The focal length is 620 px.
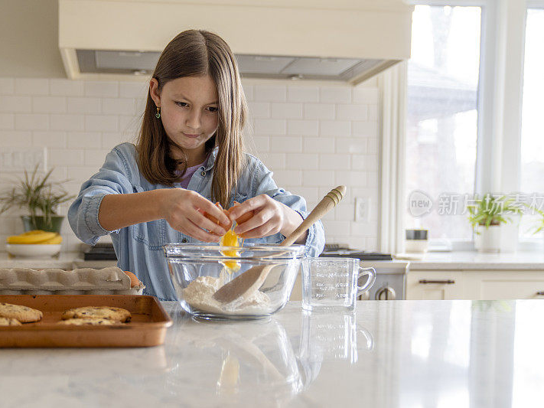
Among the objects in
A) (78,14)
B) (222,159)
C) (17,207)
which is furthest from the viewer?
(17,207)

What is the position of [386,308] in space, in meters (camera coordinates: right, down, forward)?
(0.21, 0.20, 1.16)

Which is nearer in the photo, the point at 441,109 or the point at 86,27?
the point at 86,27

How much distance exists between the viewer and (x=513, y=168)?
3.46 metres

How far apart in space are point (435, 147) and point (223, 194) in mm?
2216

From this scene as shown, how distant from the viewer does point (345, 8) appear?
259 centimetres

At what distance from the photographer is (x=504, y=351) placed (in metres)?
0.83

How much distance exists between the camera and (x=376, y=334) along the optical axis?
92 cm

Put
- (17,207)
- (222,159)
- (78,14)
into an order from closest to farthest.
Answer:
(222,159) → (78,14) → (17,207)

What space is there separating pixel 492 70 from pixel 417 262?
1.47 metres

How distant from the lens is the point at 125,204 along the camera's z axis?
3.80 ft

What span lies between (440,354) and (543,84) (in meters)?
3.20

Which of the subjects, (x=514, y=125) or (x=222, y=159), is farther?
(x=514, y=125)

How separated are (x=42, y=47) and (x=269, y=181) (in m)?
1.92

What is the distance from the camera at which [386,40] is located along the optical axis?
262 cm

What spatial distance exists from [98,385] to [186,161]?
978 millimetres

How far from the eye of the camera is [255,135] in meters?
3.13

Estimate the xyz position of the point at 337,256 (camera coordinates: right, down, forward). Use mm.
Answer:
(285, 225, 2665)

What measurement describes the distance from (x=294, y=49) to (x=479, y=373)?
204cm

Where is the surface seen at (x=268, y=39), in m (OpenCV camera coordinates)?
(-0.02, -0.68, 2.55)

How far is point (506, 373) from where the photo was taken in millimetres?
721

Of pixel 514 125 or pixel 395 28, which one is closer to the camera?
pixel 395 28

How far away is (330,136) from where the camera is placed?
126 inches
